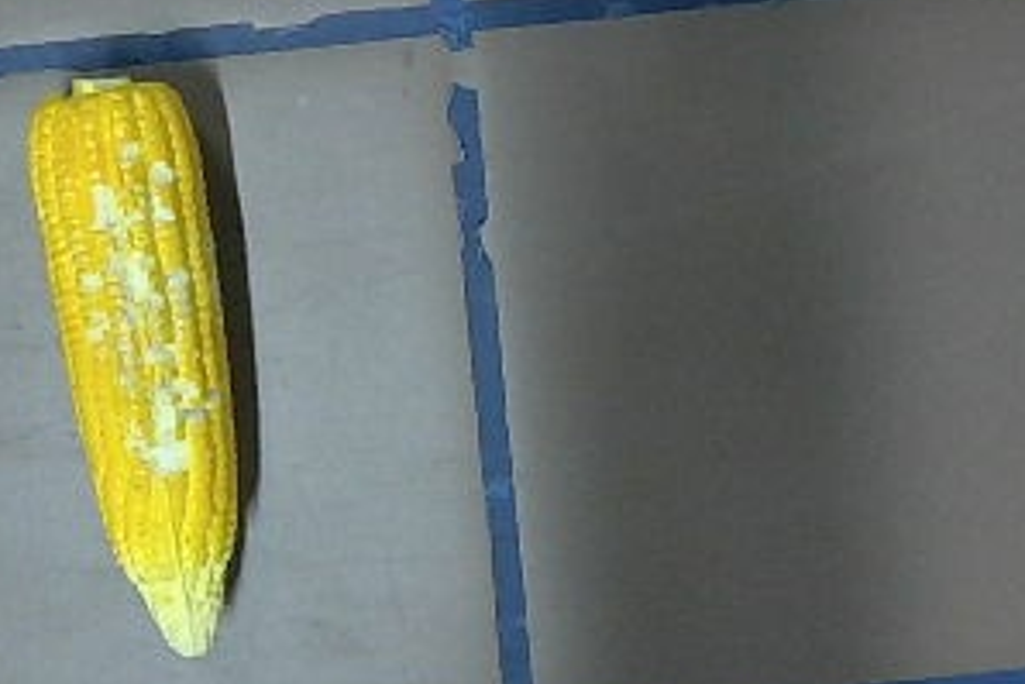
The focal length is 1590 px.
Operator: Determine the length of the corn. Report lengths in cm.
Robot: ~18.5 cm
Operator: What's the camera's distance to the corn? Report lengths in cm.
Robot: ~46.3 cm
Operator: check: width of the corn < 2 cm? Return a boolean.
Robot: false
